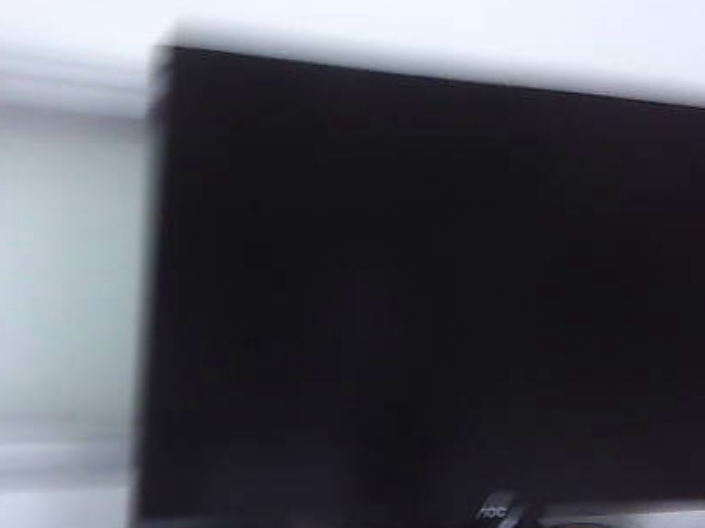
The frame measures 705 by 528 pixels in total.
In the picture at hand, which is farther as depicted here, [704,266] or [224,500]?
[704,266]

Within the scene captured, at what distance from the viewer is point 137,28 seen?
21.35 inches

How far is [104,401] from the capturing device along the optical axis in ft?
1.951

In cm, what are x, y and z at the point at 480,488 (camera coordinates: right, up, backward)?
(9.5, -16.7, -58.6)

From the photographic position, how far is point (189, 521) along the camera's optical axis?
51.8 centimetres

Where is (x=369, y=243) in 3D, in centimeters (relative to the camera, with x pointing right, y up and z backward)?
(1.1, 1.3, -51.5)

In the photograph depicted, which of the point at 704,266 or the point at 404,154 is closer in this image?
the point at 404,154

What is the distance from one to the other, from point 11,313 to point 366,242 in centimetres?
26.2

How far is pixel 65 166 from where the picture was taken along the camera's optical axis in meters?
0.553

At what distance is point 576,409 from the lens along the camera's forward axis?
23.47 inches

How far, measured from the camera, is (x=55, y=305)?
56.9cm

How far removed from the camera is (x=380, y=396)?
21.34 inches

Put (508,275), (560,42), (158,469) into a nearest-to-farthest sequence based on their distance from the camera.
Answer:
(158,469) < (508,275) < (560,42)

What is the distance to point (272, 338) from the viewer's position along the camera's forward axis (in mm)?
508

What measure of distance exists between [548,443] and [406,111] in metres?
0.272

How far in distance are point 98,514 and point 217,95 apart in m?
0.348

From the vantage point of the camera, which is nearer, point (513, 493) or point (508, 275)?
point (508, 275)

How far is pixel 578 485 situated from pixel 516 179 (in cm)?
24.9

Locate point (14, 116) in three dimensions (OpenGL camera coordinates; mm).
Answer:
(-227, 99, -534)

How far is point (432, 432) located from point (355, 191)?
0.184m

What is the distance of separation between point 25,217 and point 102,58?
12.2 centimetres

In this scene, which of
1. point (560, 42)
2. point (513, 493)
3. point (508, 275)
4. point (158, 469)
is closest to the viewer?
point (158, 469)

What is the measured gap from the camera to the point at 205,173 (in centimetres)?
47.2
